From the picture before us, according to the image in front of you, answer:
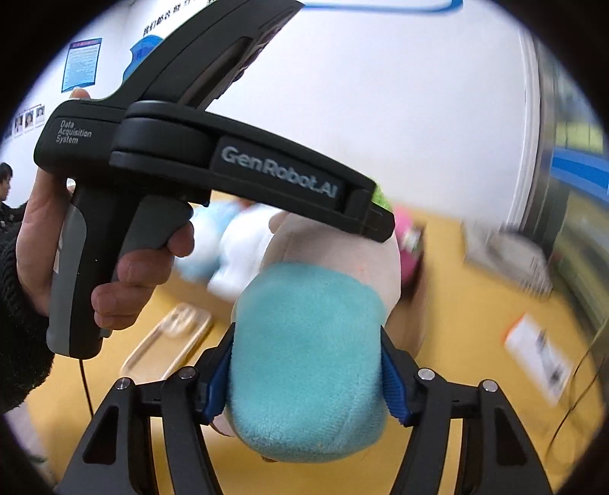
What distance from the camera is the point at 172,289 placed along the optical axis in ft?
1.21

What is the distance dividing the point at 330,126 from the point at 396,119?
0.28m

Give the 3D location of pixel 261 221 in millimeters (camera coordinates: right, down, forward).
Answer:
(-60, -58, 311)

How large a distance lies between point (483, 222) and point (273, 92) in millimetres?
1086

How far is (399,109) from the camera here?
70.3 centimetres

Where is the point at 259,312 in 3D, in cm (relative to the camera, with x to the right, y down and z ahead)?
(-2.1, 2.3, 10.5)

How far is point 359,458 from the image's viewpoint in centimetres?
17.1

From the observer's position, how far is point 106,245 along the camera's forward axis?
0.08 m

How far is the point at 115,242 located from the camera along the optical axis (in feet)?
0.27

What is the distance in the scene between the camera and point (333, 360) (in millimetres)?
88

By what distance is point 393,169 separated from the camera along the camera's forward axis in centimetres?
84.0

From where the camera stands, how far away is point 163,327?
30.5 cm

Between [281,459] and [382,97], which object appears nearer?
[281,459]

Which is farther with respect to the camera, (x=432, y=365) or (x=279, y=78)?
(x=279, y=78)

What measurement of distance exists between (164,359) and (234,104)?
1203mm

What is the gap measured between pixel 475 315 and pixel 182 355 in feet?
1.60

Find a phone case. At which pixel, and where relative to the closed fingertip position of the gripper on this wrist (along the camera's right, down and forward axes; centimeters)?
(168, 343), offset (-20.0, 7.9, 15.4)

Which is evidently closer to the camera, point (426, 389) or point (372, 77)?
point (426, 389)
